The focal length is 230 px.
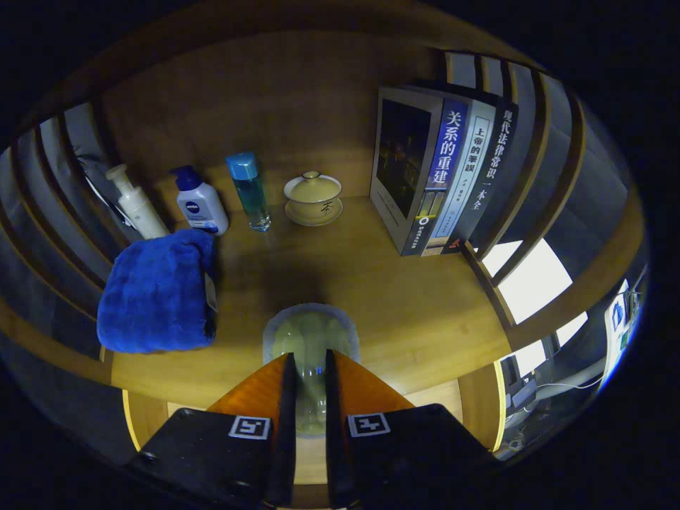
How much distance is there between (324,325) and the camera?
0.163 meters

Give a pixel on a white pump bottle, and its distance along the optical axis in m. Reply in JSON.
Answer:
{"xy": [137, 204], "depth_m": 0.241}

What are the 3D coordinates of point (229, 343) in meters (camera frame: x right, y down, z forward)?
(-0.125, 0.117, 0.226)

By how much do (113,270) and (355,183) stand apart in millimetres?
429

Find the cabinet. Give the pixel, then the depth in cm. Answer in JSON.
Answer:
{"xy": [162, 411], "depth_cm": 20.7}

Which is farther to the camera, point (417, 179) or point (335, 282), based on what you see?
point (335, 282)

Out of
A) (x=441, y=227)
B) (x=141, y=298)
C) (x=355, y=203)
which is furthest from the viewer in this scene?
(x=355, y=203)

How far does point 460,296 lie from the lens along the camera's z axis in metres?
0.281

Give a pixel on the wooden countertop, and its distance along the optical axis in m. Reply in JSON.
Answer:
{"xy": [417, 312], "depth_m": 0.267}

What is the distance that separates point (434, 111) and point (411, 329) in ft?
0.885

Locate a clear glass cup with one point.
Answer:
(311, 331)

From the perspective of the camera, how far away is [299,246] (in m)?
0.335

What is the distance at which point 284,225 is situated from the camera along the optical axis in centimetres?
36.6

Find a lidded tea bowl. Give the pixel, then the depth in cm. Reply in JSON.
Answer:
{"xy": [314, 198], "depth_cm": 31.1}

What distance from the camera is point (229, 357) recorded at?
21.4cm

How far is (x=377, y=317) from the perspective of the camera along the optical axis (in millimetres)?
260

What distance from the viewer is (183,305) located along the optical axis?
7.57 inches

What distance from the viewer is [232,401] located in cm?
7.1

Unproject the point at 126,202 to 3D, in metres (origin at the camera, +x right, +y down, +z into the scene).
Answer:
(-0.311, -0.098, 0.225)

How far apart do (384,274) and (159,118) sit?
429 millimetres

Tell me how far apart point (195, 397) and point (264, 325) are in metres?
0.136

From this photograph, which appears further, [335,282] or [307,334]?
[335,282]

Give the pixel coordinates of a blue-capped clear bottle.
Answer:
(249, 191)
